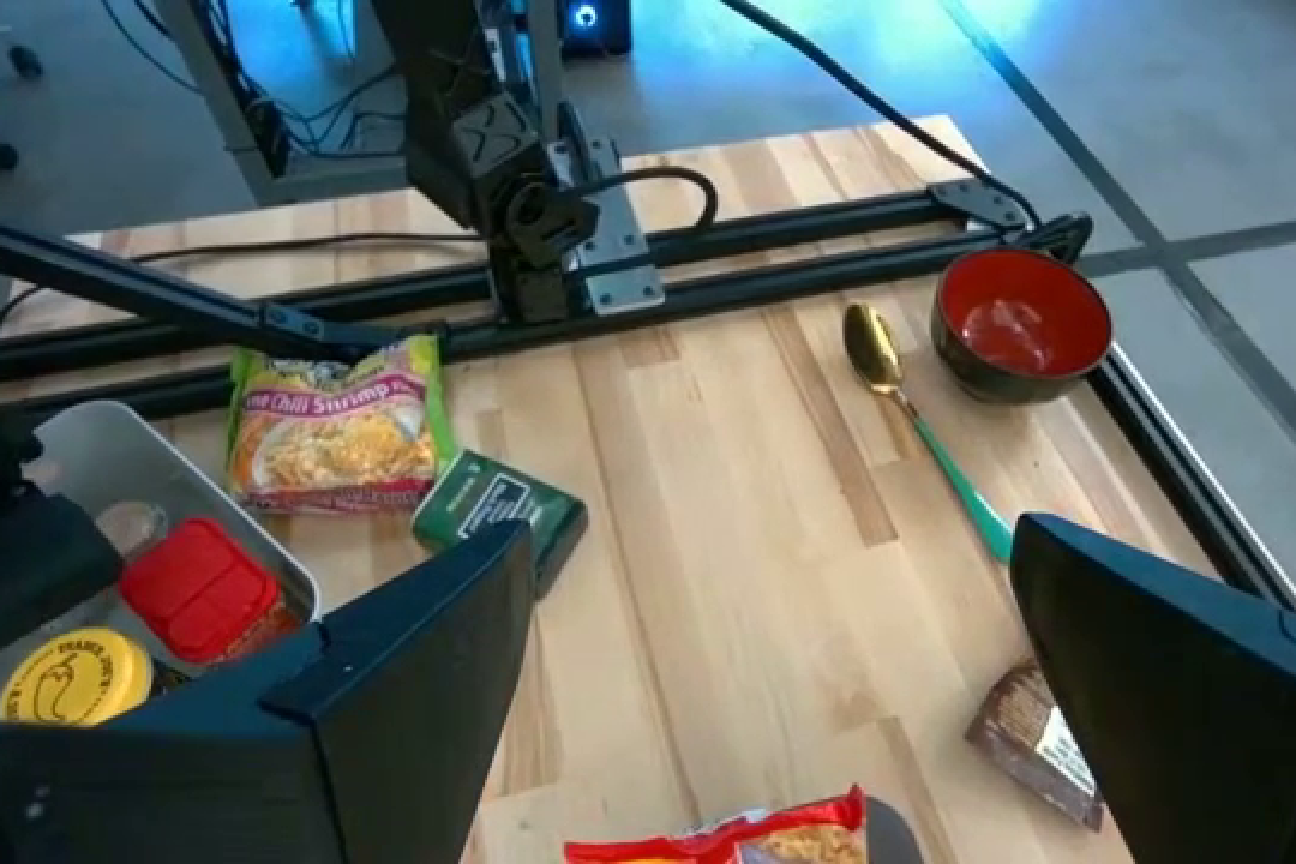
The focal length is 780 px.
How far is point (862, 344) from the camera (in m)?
0.540
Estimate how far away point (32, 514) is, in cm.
31.8
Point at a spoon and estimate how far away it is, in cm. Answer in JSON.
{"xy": [870, 337], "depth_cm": 53.8}
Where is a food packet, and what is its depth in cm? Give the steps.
Position in the image: (342, 445)
Endpoints: (332, 364), (346, 512)
Apparent size = sqrt((346 - 332)**2 + (512 - 364)**2) = 149 px
True size ~ 9.1 cm
Distance = focal length * true size / apparent size = 780 * 9.1 / 149 = 47.6 cm
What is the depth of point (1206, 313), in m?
1.804
